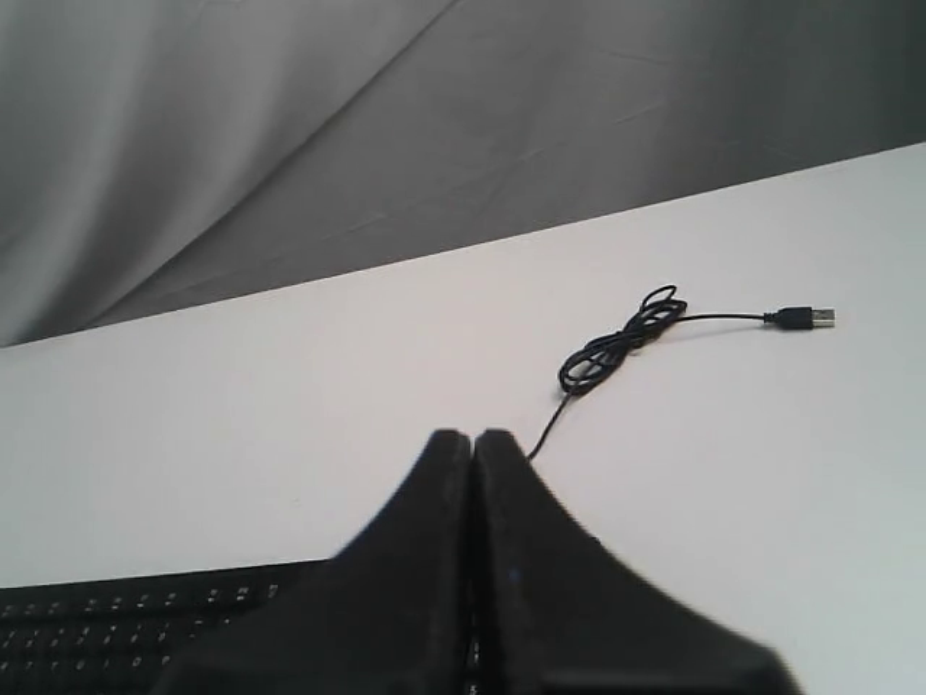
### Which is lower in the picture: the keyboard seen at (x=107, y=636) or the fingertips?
the keyboard seen at (x=107, y=636)

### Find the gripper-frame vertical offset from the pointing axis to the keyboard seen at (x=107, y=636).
down: 8.9 in

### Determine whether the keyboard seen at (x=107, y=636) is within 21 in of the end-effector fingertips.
yes

